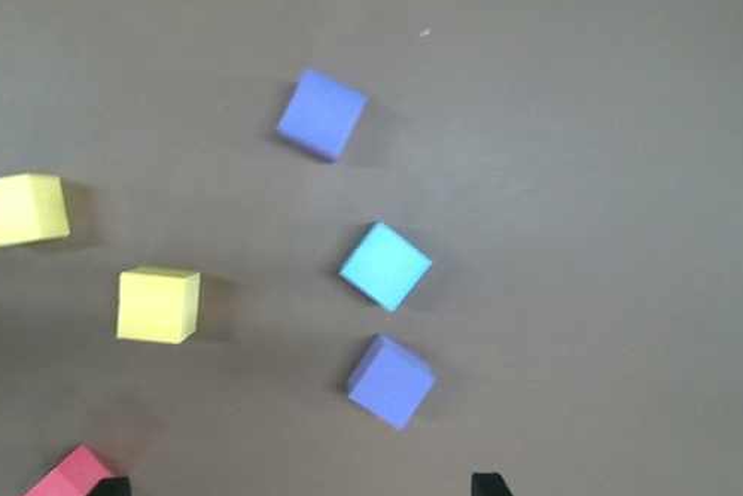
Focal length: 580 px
### Drawing a vertical divider line midway between the purple block at (390, 380) and the small matte yellow foam cube at (155, 295), which side of it is the small matte yellow foam cube at (155, 295) on, right or left?
(A) left
(B) right
(A)

### From the camera's view, is it untrue that the purple block at (390, 380) is not to the left of the small matte yellow foam cube at (155, 295)?
(A) no
(B) yes
(A)

